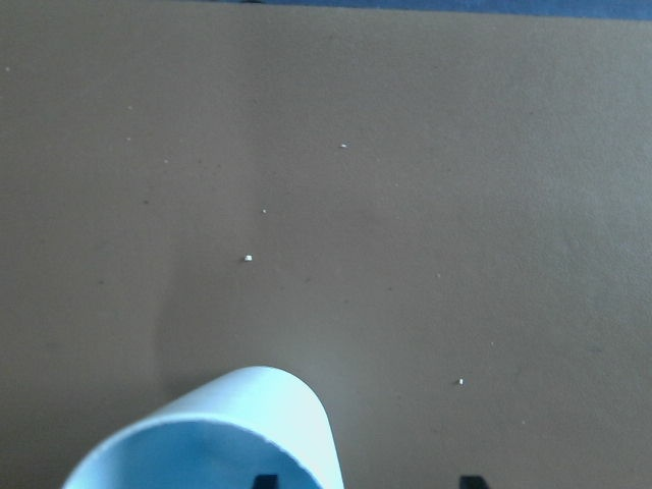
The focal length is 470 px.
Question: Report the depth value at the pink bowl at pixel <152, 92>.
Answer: No pink bowl in view, so I can't say.

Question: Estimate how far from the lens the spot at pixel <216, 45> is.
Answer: That's 19.7 centimetres.

